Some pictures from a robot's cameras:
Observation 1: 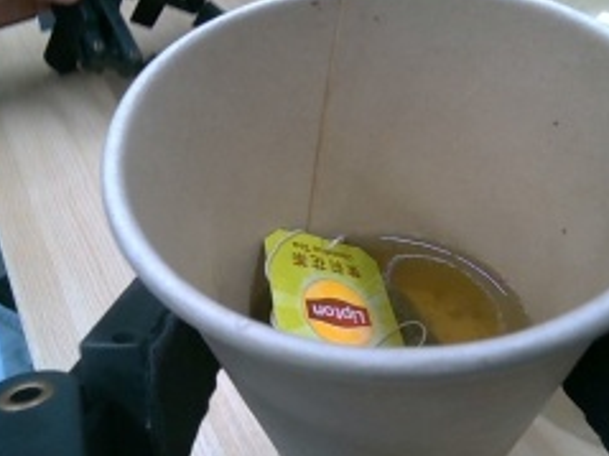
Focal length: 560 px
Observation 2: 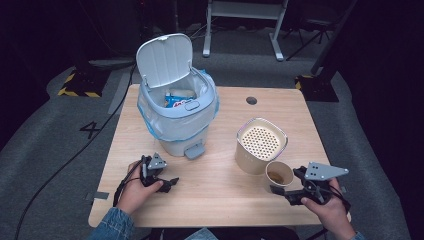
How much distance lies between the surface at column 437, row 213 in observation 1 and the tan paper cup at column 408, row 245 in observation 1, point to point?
0.5 inches
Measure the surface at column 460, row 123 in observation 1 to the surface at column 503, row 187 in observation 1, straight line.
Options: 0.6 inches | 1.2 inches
0.6 inches
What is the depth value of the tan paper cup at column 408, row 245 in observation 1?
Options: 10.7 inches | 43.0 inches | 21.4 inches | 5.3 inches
5.3 inches
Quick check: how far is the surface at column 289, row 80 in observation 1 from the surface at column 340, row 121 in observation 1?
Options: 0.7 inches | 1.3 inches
0.7 inches
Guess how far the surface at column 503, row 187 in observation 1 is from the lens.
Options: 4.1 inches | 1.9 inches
4.1 inches
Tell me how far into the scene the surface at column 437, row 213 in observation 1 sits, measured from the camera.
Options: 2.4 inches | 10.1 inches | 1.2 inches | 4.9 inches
4.9 inches
